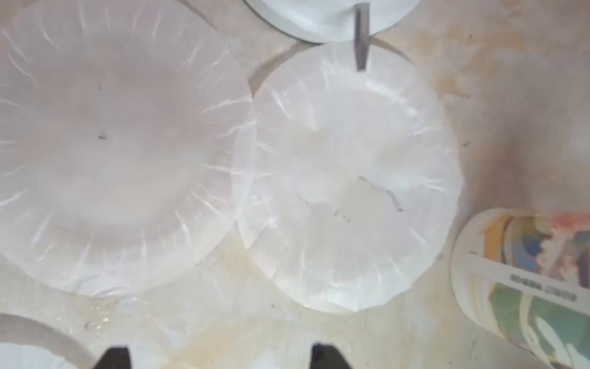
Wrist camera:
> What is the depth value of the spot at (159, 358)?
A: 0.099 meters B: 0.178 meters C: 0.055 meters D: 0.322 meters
B
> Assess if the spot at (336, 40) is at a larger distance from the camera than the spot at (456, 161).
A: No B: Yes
A
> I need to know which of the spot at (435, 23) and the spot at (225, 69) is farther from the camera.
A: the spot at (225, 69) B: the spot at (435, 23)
B
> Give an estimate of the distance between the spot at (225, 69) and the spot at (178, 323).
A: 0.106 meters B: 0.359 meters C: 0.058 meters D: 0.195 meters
A
